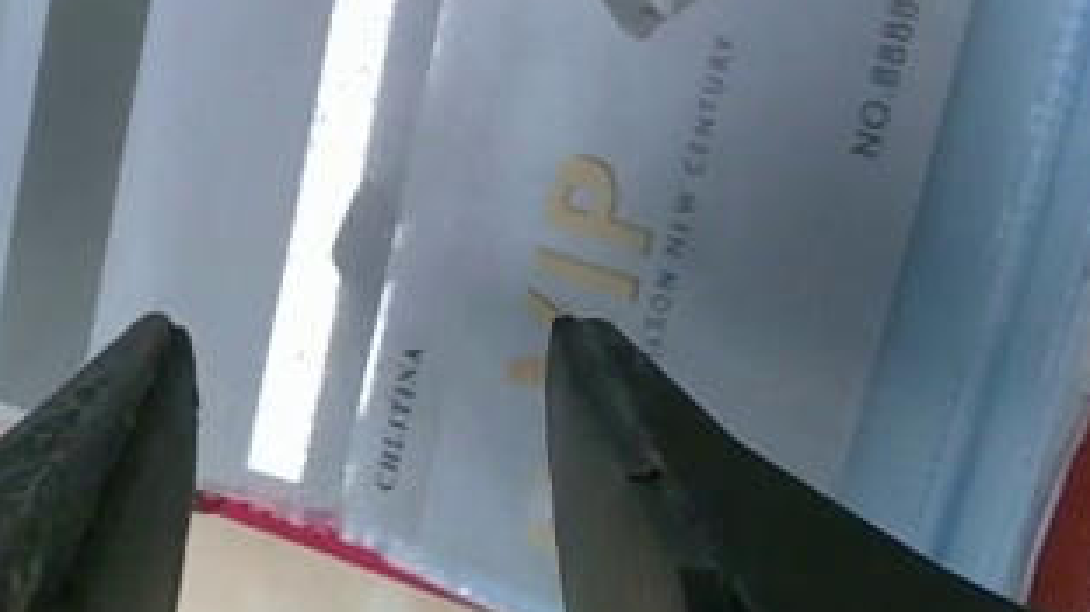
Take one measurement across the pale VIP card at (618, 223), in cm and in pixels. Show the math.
Actual size: about 5.3 cm
Edge pixels: (411, 181), (897, 281)
Size in the image = sqrt((897 - 411)^2 + (281 - 181)^2) = 496 px
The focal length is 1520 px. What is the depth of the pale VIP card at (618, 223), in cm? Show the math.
Depth = focal length * actual size / size in the image = 1520 * 5.3 / 496 = 16.2 cm
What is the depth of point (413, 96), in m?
0.169
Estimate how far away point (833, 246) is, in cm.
15.2
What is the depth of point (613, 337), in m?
0.136
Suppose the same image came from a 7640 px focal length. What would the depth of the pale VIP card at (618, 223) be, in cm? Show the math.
Depth = focal length * actual size / size in the image = 7640 * 5.3 / 496 = 81.6 cm
